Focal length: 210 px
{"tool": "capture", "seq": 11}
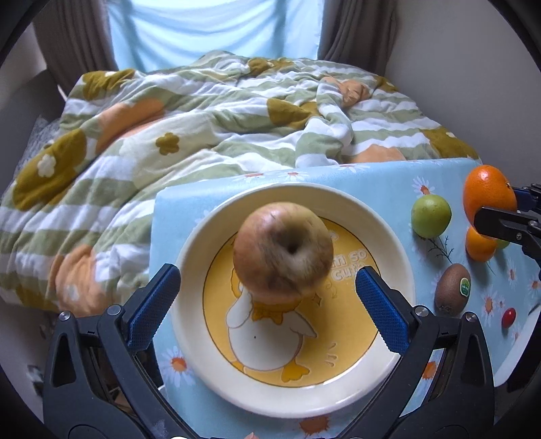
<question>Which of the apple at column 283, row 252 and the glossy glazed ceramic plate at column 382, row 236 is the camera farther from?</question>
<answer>glossy glazed ceramic plate</answer>
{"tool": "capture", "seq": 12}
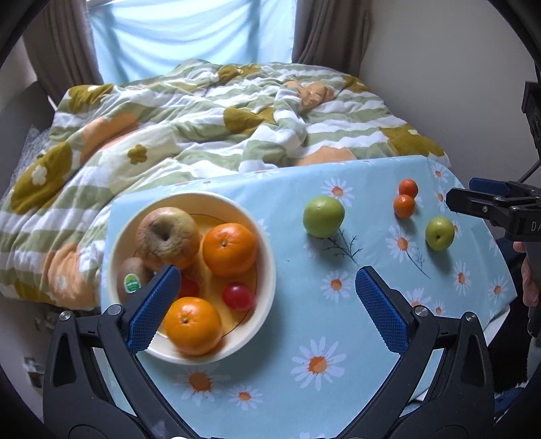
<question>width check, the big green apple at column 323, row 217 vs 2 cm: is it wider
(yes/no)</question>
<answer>yes</answer>
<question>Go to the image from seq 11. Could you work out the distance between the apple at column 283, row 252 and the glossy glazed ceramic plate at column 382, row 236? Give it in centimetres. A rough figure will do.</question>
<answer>11</answer>
